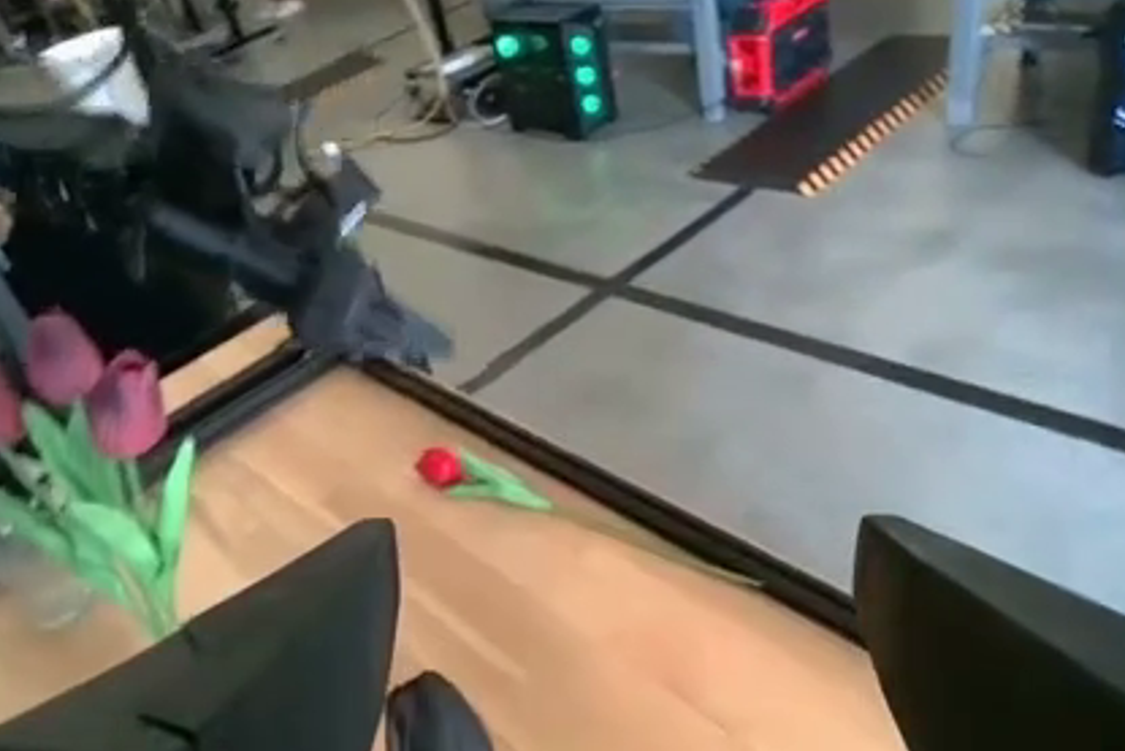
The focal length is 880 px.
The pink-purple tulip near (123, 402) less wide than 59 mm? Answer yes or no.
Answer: Yes
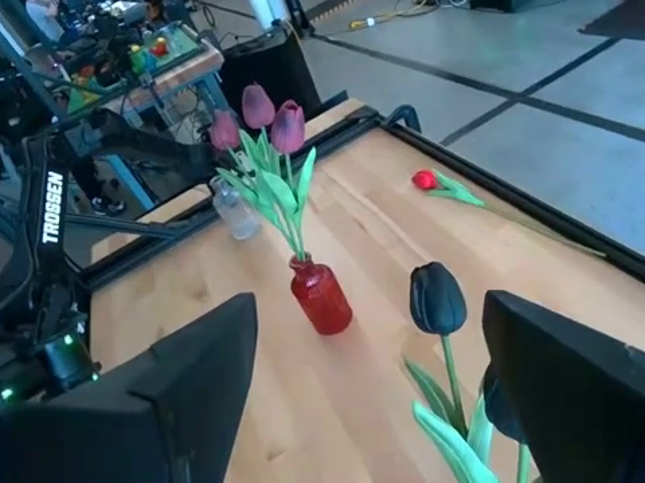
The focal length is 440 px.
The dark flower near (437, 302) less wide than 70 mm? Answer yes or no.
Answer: Yes
